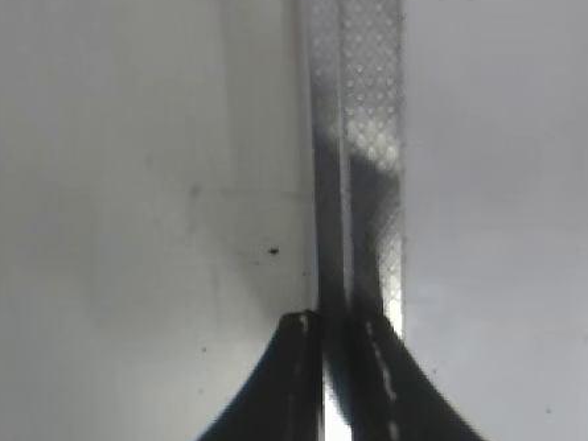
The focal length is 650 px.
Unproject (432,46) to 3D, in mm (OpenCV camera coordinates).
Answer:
(24, -30, 109)

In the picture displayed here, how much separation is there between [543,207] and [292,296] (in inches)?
1.95

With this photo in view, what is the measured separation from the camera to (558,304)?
126mm

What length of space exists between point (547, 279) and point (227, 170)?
6.4cm

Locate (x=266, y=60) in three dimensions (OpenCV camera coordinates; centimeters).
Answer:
(-0.5, -2.7, 10.8)

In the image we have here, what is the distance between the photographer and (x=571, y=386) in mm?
132

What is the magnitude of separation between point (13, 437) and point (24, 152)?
57 mm

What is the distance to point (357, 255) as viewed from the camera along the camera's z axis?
0.116 metres

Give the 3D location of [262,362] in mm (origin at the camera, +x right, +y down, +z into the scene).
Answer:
(-5, 21, 99)

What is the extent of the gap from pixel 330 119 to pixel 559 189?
45mm

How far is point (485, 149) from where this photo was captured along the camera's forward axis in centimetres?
11.5

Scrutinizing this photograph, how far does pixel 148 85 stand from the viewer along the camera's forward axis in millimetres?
110

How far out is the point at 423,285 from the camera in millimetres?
123

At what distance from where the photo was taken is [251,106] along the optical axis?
11.1 centimetres

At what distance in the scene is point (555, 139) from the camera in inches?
4.55

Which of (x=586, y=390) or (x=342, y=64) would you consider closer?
(x=342, y=64)

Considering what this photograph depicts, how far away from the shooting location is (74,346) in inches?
4.94

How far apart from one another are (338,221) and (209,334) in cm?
3.4
